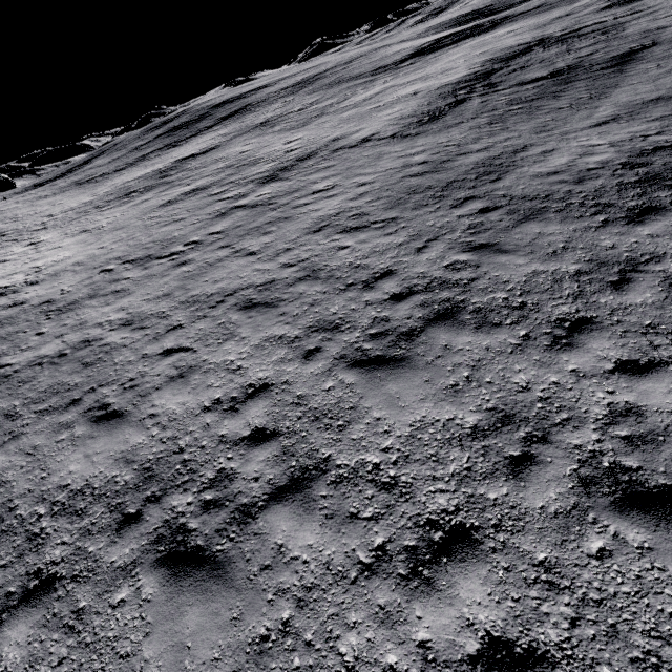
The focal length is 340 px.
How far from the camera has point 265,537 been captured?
4.54 metres

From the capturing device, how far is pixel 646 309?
5.51 m

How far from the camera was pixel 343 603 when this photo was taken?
379 centimetres

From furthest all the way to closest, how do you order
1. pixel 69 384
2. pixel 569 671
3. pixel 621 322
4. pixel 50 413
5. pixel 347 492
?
pixel 69 384 → pixel 50 413 → pixel 621 322 → pixel 347 492 → pixel 569 671

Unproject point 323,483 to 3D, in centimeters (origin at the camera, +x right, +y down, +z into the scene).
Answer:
(-17, 214, 487)

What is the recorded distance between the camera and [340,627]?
12.0 feet

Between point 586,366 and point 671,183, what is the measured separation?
6.38 m

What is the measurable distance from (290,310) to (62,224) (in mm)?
29520

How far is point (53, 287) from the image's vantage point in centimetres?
1458

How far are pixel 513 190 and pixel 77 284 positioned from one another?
16.7m

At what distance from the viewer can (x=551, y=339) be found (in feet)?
18.3

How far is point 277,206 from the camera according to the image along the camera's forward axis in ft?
47.8

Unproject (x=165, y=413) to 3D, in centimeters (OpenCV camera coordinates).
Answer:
(-346, 156, 680)

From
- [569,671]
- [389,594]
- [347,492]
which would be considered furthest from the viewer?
[347,492]

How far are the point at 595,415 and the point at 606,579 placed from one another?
1.96 metres

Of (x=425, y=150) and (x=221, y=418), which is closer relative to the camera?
(x=221, y=418)

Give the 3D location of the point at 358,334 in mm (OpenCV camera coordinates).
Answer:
(469, -33, 6977)

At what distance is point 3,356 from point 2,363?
21.4 inches

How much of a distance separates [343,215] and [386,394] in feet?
25.9

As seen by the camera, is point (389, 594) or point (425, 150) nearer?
point (389, 594)

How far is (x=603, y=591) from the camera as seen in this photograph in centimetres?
331

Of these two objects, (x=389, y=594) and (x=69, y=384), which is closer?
(x=389, y=594)

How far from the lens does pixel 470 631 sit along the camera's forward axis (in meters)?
3.35
